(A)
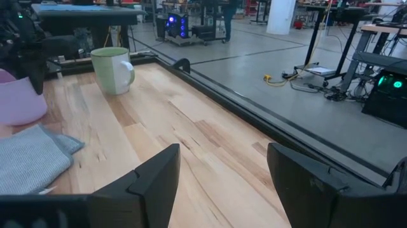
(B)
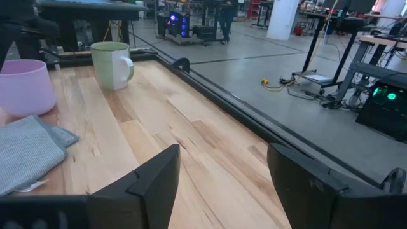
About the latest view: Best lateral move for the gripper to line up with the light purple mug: left.
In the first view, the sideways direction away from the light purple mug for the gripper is right.
